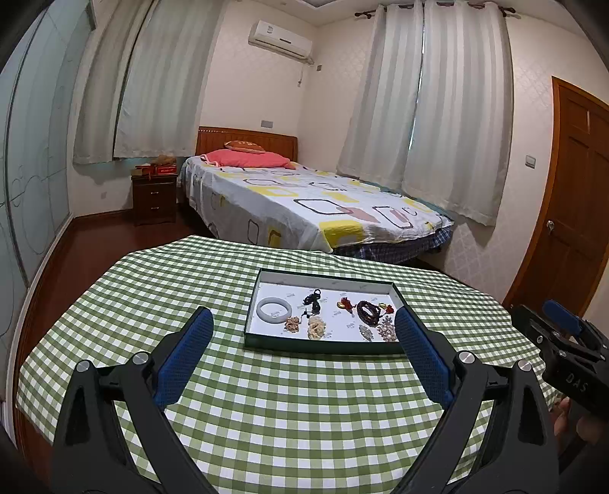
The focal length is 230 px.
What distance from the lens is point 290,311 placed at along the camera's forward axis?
444mm

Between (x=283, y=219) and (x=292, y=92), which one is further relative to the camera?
(x=292, y=92)

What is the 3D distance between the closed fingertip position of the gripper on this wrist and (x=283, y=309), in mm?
342

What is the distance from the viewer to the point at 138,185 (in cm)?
165.3

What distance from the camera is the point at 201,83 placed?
177.6 cm

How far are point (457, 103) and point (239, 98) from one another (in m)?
2.257

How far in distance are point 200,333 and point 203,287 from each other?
1.365 ft

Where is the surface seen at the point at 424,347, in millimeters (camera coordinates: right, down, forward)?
(49, 42, 81)

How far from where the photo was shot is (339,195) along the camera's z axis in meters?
1.359

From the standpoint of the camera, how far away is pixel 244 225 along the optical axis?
3.731 ft

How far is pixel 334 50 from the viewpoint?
86.39 inches

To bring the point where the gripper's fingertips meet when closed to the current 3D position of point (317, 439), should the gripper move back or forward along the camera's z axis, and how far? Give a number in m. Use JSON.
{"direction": "forward", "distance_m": 0.087}

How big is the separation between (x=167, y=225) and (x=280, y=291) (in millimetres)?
1888

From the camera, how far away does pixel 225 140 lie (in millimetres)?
2323

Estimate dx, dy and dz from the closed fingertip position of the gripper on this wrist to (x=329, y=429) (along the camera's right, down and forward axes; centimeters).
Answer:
(3.2, 20.4, 10.3)

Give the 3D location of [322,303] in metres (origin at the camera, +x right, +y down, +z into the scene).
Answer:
(0.038, 0.125, 0.497)

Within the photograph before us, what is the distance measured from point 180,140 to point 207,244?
1938 millimetres

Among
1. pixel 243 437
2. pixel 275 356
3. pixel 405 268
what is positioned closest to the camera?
pixel 243 437

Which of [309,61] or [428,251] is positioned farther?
[309,61]

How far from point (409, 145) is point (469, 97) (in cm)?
74.3

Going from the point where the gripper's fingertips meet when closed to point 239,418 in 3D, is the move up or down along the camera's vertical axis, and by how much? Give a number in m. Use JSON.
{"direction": "down", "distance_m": 0.185}

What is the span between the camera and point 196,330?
92mm

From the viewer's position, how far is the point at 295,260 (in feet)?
2.158

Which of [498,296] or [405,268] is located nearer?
[405,268]

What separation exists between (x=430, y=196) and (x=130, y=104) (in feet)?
9.215

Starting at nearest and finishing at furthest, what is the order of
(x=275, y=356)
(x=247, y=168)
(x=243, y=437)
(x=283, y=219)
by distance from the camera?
(x=243, y=437)
(x=275, y=356)
(x=283, y=219)
(x=247, y=168)

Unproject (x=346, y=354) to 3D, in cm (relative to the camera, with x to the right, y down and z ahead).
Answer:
(7.2, 18.7, 36.6)
